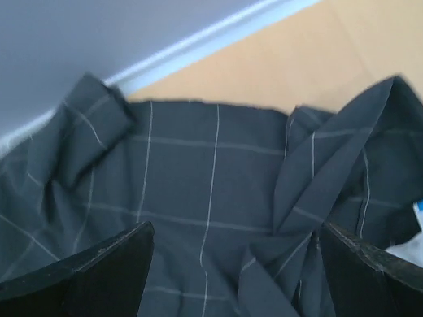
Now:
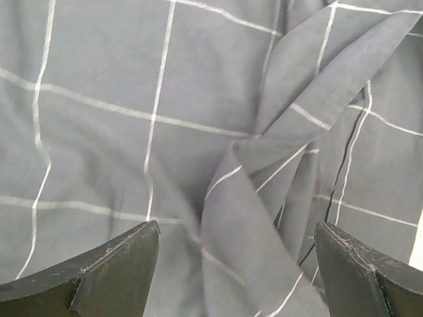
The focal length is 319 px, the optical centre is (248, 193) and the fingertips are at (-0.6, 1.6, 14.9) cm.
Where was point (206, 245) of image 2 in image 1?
[243, 316]
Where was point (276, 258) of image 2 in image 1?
out of view
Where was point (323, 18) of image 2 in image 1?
[308, 145]
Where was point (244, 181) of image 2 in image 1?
[260, 268]
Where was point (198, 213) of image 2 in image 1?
[236, 291]
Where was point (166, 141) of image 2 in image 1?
[215, 239]
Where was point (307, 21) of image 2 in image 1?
[296, 149]
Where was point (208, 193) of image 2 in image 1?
[240, 276]
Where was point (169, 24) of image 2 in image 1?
[214, 161]
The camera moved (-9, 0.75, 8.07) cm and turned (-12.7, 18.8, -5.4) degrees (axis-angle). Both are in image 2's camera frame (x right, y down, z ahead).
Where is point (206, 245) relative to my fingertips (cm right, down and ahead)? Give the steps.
Same point in image 1: (243, 316)
Lens distortion: small
Corrected for the turn = (243, 316) rotated by (12.7, -18.8, 5.4) degrees = (128, 239)
Disparity in x = 128 − 206 = -78 px
Pixels from centre = 128 − 248 = -120 px
Depth = (focal length × move right − pixels from centre × move ahead) / disparity = (319 × (-9) − (-120) × 8.07) / (-78) = (-2871 − (-968.4)) / (-78) = -1902.6 / (-78) = 24.4 cm
Right of the camera = (x − centre x) × depth / focal length = (206 − 248) × 24.4 / 319 = -3.2 cm
Down from the camera = (y − centre y) × depth / focal length = (245 − 193) × 24.4 / 319 = 4.0 cm
From the fingertips = (right, down, depth) − fingertips = (-3.2, 4.0, 24.4) − (-0.6, 1.6, 14.9) = (-2.6, 2.4, 9.5) cm
Between the fingers? no
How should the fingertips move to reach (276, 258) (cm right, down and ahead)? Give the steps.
Same point in image 1: out of view, so can't triangulate
Estimated depth ≈ 22.9 cm
Right of the camera = (x − centre x) × depth / focal length = (276 − 248) × 22.9 / 319 = 2.0 cm
Down from the camera = (y − centre y) × depth / focal length = (258 − 193) × 22.9 / 319 = 4.7 cm
From the fingertips = (right, down, depth) − fingertips = (2.0, 4.7, 22.9) − (-0.6, 1.6, 14.9) = (2.6, 3.1, 8.0) cm
Between the fingers? no
